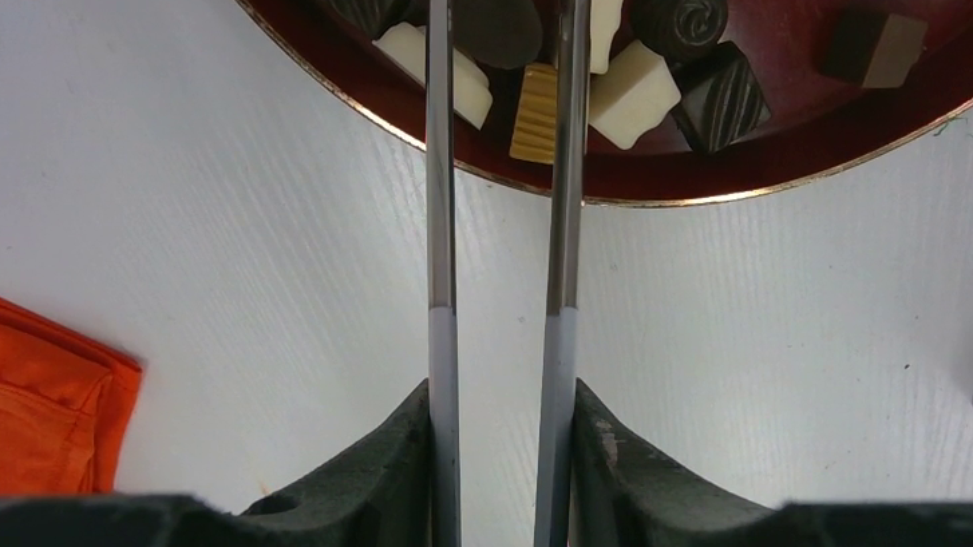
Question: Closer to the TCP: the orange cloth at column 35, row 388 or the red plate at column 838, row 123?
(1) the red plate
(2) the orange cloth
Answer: (1)

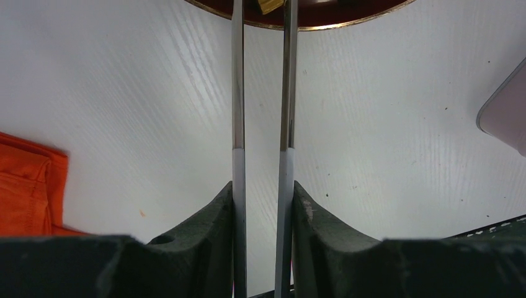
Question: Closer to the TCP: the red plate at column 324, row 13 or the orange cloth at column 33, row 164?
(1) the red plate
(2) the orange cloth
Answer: (1)

